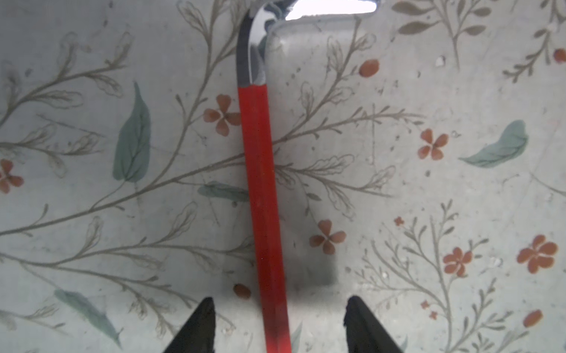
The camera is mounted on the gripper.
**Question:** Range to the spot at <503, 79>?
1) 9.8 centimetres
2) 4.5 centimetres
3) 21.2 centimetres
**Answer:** 1

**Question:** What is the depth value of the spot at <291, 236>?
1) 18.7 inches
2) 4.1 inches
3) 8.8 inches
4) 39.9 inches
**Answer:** 2

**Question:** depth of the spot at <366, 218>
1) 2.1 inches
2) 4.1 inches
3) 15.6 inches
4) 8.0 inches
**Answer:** 2

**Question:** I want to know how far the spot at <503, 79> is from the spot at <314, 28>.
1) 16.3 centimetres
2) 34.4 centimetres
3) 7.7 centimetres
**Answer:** 3

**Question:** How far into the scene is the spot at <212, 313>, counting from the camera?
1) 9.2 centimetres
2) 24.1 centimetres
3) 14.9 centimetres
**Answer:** 1

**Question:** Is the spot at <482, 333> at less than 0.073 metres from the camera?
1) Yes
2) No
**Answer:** 2

